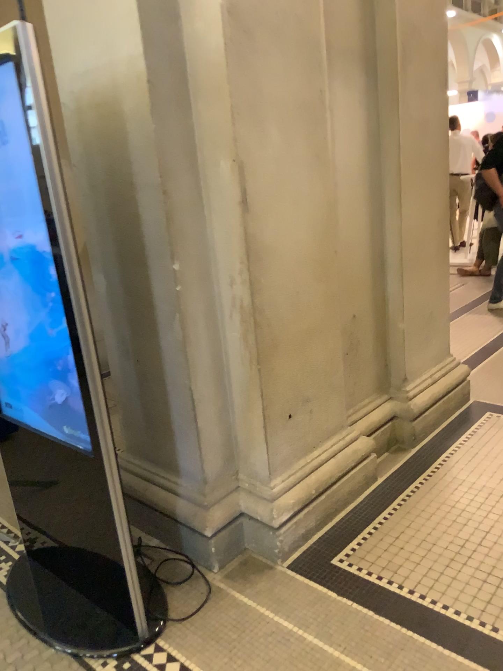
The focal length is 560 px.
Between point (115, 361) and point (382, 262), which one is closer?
point (115, 361)

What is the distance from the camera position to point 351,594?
191 cm

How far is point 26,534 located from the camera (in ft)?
8.09

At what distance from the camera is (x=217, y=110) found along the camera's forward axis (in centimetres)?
179

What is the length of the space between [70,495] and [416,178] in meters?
2.32

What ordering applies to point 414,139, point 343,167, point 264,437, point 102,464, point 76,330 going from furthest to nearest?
1. point 414,139
2. point 343,167
3. point 264,437
4. point 102,464
5. point 76,330

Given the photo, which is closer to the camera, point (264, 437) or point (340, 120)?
point (264, 437)

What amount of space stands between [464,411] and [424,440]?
0.45 metres

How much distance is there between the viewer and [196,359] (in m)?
2.04

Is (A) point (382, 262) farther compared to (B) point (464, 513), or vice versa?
(A) point (382, 262)

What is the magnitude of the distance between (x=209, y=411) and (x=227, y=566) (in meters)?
0.59

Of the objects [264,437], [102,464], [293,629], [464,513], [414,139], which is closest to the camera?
[102,464]

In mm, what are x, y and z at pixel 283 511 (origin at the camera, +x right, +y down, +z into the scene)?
(115, 674, 2107)

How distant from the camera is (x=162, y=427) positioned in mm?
2207

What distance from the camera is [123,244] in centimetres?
206

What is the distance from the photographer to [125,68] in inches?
70.4

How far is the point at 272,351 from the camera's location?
2.07m

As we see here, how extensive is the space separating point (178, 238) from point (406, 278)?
1365 mm

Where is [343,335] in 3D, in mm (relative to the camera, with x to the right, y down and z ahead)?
(401, 9, 2457)

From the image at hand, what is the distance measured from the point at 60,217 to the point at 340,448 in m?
1.55

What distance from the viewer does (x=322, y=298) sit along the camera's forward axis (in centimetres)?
228

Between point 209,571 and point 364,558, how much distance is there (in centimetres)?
58

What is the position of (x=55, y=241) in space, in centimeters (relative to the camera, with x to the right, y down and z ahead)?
(-53, -25, 148)
